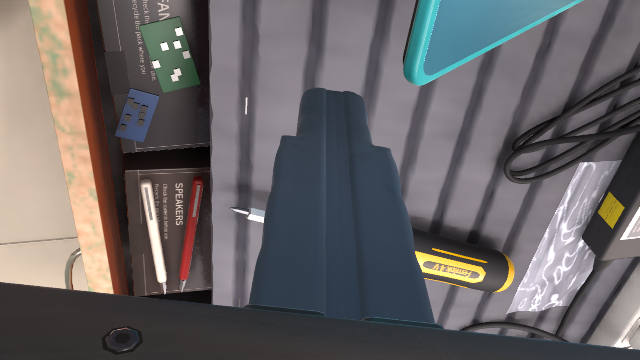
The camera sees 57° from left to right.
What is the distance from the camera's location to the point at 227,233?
0.393 meters

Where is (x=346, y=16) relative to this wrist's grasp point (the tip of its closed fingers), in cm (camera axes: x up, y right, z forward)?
(6.7, 1.1, 10.5)

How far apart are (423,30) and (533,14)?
0.231ft

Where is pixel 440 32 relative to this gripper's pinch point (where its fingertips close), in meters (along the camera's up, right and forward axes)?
(0.017, 0.027, -0.058)

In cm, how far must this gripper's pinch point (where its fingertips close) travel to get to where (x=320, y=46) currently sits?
12.7

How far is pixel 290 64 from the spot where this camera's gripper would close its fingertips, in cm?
12.5

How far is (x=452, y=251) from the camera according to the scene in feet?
1.394

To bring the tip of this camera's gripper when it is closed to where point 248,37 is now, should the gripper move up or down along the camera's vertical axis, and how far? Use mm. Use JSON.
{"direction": "up", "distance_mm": 55}

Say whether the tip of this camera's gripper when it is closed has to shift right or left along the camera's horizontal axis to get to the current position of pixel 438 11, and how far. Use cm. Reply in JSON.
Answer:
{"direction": "right", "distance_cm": 2.5}

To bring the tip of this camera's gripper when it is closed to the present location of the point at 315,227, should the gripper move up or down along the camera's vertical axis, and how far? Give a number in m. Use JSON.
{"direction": "down", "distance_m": 0.030}

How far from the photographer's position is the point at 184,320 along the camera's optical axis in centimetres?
7.6

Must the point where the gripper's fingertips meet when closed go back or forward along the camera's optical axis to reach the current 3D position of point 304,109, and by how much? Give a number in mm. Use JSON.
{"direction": "back", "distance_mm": 24}

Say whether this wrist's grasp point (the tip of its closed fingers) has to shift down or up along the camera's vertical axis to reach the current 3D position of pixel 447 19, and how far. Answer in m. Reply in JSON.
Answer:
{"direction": "up", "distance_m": 0.020}

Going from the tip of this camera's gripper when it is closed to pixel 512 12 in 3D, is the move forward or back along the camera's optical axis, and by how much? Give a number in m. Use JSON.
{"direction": "back", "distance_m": 0.028}

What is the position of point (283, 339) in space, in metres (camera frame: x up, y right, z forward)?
(-0.020, -0.005, 0.075)

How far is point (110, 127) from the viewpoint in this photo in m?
0.461

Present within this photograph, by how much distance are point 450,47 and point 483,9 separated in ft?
0.051

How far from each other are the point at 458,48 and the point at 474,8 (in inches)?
0.45

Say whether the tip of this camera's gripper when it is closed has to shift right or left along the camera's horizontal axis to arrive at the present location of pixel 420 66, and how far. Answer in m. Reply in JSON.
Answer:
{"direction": "right", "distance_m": 0.022}

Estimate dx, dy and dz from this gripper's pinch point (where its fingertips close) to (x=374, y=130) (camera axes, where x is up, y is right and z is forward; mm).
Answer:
(10, 31, 160)
